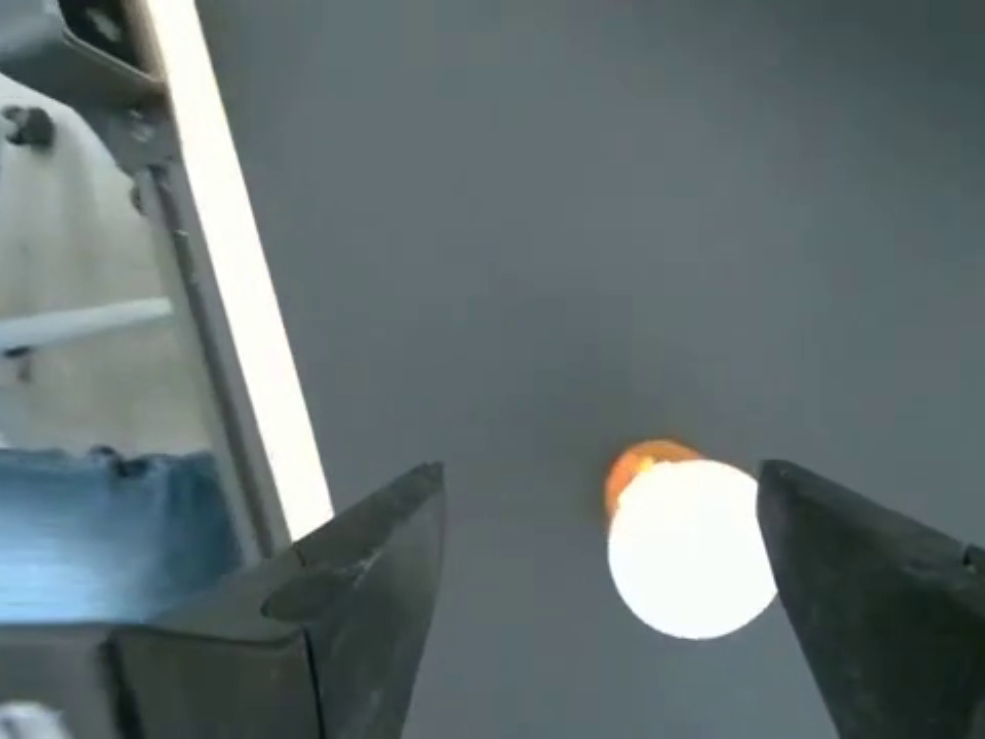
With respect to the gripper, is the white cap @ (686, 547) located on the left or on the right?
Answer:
right
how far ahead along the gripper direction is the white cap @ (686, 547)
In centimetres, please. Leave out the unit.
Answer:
4.6
